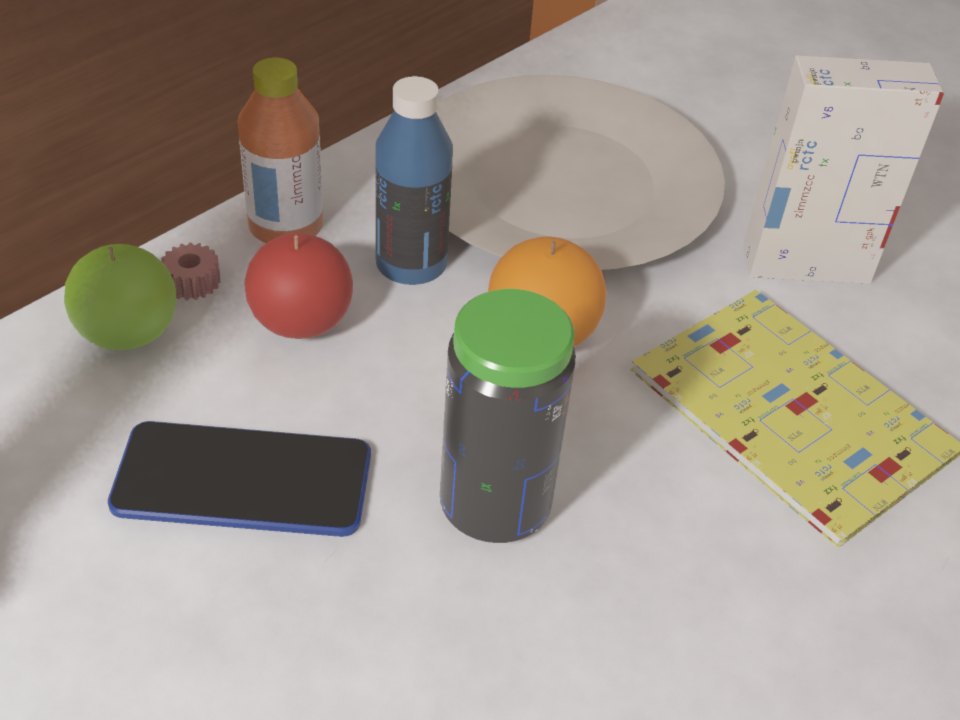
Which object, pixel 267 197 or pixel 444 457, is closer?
pixel 444 457

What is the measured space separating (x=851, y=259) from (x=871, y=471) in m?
0.195

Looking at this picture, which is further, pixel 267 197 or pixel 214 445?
pixel 267 197

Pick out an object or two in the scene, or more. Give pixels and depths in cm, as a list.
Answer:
- bottle (280, 155): 86.4 cm
- box (839, 167): 85.4 cm

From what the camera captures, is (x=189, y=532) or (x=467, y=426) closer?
(x=467, y=426)

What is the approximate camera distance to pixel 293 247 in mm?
820

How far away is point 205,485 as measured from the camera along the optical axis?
0.752m

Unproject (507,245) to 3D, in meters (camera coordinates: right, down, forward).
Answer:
(0.021, -0.086, 0.917)

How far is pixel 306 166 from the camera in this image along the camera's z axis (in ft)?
2.891

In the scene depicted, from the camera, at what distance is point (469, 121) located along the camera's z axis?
103.0 cm

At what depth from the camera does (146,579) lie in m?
0.712

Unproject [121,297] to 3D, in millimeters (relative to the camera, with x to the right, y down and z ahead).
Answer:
(-232, -41, 792)

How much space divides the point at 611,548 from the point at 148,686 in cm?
28.0

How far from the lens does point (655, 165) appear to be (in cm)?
101.2

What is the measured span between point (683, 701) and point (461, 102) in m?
0.561

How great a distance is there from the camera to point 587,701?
67.4 centimetres

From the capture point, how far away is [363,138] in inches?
40.34

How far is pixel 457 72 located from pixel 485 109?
0.686 meters
